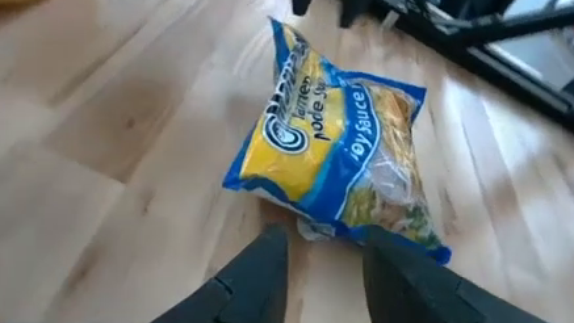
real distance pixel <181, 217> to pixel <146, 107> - 6.7 cm
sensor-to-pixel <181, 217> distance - 18.0 cm
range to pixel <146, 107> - 21.5 cm
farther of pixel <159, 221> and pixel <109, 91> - pixel <109, 91>
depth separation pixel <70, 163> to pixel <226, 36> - 12.8 cm
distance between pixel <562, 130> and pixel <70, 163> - 57.9 cm
